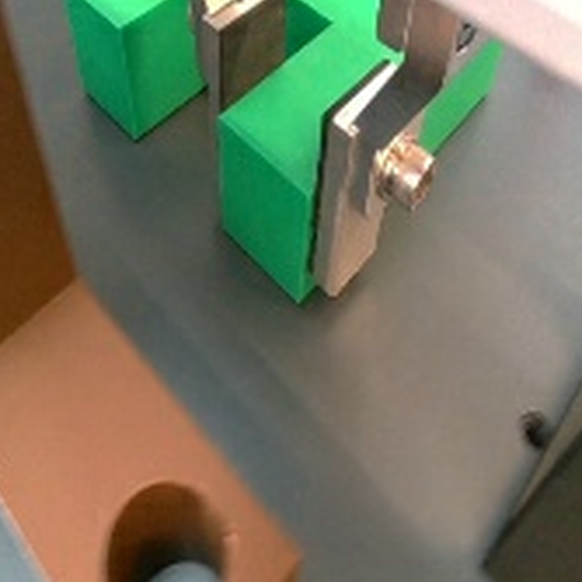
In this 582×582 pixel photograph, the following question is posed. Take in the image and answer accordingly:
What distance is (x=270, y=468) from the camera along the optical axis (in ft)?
0.406

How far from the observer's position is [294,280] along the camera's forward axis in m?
0.142

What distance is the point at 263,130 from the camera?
14.6cm

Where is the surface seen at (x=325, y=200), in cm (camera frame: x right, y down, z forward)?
(0.8, -1.6, 13.3)

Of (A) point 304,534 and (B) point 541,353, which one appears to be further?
(B) point 541,353

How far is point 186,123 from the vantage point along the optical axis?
0.590 ft

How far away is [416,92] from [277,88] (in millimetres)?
45

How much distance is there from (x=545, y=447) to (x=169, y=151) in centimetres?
12.3

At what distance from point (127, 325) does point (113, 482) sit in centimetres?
5.6

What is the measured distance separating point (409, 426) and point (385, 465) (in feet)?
0.033

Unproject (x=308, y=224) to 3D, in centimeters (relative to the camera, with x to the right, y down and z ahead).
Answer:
(0.4, -1.2, 13.6)

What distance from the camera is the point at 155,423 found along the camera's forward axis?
0.094 m

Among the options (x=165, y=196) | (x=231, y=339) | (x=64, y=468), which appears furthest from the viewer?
(x=165, y=196)

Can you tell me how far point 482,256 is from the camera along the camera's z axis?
0.160m

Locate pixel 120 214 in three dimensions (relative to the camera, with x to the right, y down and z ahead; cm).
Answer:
(-5.0, -1.7, 15.9)

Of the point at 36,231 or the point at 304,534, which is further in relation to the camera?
the point at 304,534

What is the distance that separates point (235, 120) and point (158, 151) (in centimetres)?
3.7

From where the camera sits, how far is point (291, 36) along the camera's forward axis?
18.2 centimetres

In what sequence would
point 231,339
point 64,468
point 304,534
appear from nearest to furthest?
point 64,468, point 304,534, point 231,339

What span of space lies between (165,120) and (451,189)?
0.093m

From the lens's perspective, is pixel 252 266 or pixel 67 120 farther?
pixel 67 120

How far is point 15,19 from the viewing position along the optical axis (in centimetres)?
20.4

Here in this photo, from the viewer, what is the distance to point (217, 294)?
0.147m
